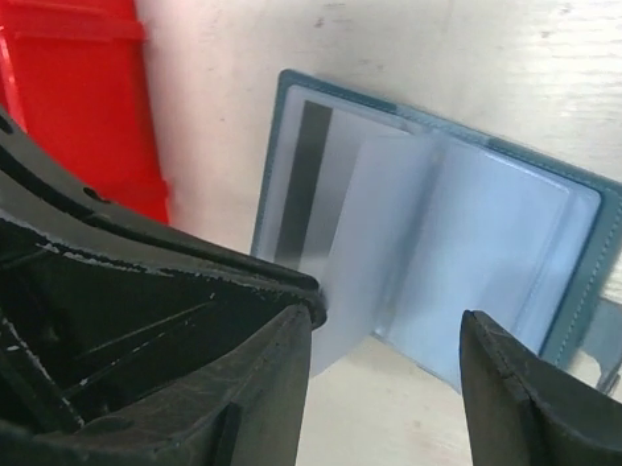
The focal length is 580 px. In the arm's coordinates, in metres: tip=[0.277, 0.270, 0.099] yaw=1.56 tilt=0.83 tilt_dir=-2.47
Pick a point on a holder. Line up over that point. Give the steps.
Holder: pixel (579, 277)
Going straight down, the gripper lands at: (519, 248)
Gap right in the picture ≈ 0.024 m
Gap up in the picture ≈ -0.008 m
Picture right, in the arm's axes = (cos(yaw), sin(yaw)) = (cos(1.56), sin(1.56)) = (0.011, 1.000)
Picture up, in the arm's axes = (-sin(yaw), cos(yaw)) = (-1.000, 0.011)
Move = gap right × picture right + gap up × picture up = 0.024 × (0.011, 1.000) + (-0.008) × (-1.000, 0.011) = (0.008, 0.024) m
New position = tip + move = (0.277, 0.270) + (0.008, 0.024) = (0.285, 0.294) m
Distance to move = √(0.008² + 0.024²) = 0.025 m
Lined up to begin with (within 0.02 m)? 0.025 ≥ 0.02, so no
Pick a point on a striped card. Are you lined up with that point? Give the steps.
Striped card: pixel (304, 185)
Going straight down, the gripper lands at: (519, 248)
Gap right in the picture ≈ -0.103 m
Gap up in the picture ≈ 0.017 m
Picture right, in the arm's axes = (cos(yaw), sin(yaw)) = (cos(1.56), sin(1.56)) = (0.011, 1.000)
Picture up, in the arm's axes = (-sin(yaw), cos(yaw)) = (-1.000, 0.011)
Move = gap right × picture right + gap up × picture up = -0.103 × (0.011, 1.000) + 0.017 × (-1.000, 0.011) = (-0.018, -0.103) m
New position = tip + move = (0.277, 0.270) + (-0.018, -0.103) = (0.259, 0.167) m
Distance to move = √((-0.018)² + (-0.103)²) = 0.105 m
Lined up (within 0.02 m)? 0.105 ≥ 0.02, so no
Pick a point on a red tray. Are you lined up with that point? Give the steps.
Red tray: pixel (50, 79)
Going straight down, the gripper lands at: (519, 248)
Gap right in the picture ≈ -0.224 m
Gap up in the picture ≈ 0.065 m
Picture right, in the arm's axes = (cos(yaw), sin(yaw)) = (cos(1.56), sin(1.56)) = (0.011, 1.000)
Picture up, in the arm's axes = (-sin(yaw), cos(yaw)) = (-1.000, 0.011)
Move = gap right × picture right + gap up × picture up = -0.224 × (0.011, 1.000) + 0.065 × (-1.000, 0.011) = (-0.067, -0.223) m
New position = tip + move = (0.277, 0.270) + (-0.067, -0.223) = (0.210, 0.047) m
Distance to move = √((-0.067)² + (-0.223)²) = 0.233 m
Lined up (within 0.02 m)? 0.233 ≥ 0.02, so no
